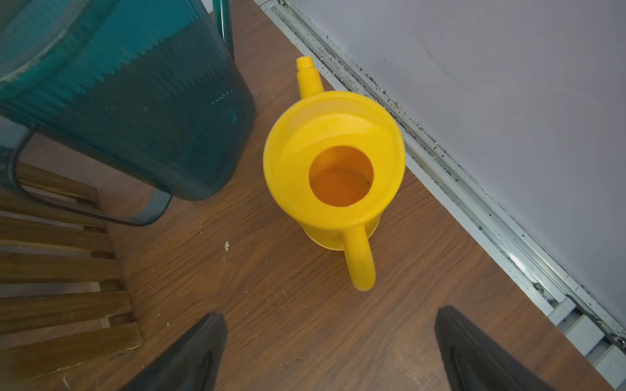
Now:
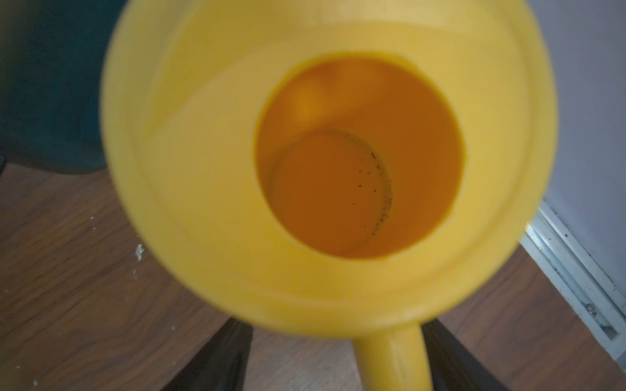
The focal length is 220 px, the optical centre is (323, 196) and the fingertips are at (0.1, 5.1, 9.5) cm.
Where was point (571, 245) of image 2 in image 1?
[527, 241]
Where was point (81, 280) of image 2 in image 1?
[194, 263]
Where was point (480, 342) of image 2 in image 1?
[445, 301]
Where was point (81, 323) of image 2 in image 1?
[194, 288]
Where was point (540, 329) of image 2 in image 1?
[488, 293]
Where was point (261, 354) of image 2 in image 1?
[299, 309]
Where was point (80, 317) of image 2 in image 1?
[193, 285]
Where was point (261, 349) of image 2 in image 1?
[300, 305]
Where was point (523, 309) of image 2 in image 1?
[475, 279]
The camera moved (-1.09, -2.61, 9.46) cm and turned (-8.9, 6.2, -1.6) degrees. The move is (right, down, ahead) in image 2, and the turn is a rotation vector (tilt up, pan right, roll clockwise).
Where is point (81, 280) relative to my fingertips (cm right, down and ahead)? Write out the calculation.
Same point in image 1: (194, 263)
Lens distortion: small
With the camera's turn undone = (194, 263) rotated by (8.9, -6.2, 1.6) degrees = (164, 226)
Shift in x = 164 − 81 = 83 px
Pixels from centre = 164 − 323 = -159 px
Depth = (focal length × move right − pixels from centre × move ahead) ÷ shift = (220 × (-1.09) − (-159) × 9.46) ÷ 83 = (-239.8 − (-1504.14)) ÷ 83 = 1264.34 ÷ 83 = 15.2 cm
Right of the camera ≈ -16.8 cm
Down from the camera ≈ 5.4 cm
From the fingertips = (right, down, depth) − fingertips = (-16.8, 5.4, 15.2) − (0.1, 5.1, 9.5) = (-16.9, 0.3, 5.7) cm
Would closing now pinch that exact spot? no
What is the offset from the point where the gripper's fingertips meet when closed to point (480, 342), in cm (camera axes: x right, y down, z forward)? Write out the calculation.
Same point in image 1: (445, 301)
Lens distortion: small
With the camera's turn undone = (445, 301) rotated by (8.9, -6.2, 1.6) degrees = (407, 260)
Shift in y = 260 − 342 = -82 px
Pixels from centre = 260 − 196 = 64 px
Depth = (focal length × move down − pixels from centre × move ahead) ÷ shift = (220 × (-2.61) − 64 × 9.46) ÷ (-82) = (-574.2 − 605.44) ÷ (-82) = -1179.64 ÷ (-82) = 14.4 cm
Right of the camera ≈ 10.3 cm
Down from the camera ≈ 8.9 cm
From the fingertips = (right, down, depth) − fingertips = (10.3, 8.9, 14.4) − (0.1, 5.1, 9.5) = (10.2, 3.8, 4.9) cm
Would closing now pinch that exact spot? no
